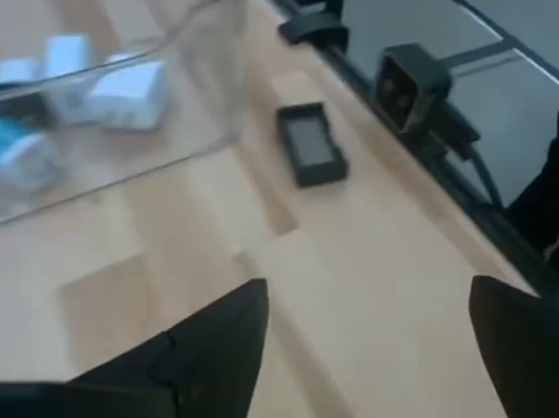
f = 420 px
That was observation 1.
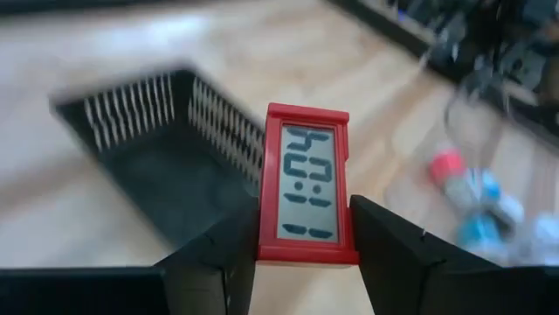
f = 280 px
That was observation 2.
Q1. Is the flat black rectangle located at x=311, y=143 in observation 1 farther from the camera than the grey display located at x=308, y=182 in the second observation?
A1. yes

